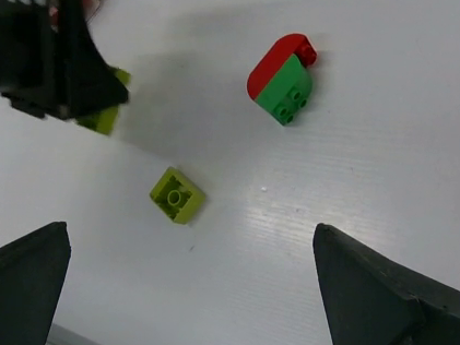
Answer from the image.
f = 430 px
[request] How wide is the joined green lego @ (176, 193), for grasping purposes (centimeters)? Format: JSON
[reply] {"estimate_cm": 4.4}
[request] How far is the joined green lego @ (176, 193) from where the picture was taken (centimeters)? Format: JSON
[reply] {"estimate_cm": 37.5}
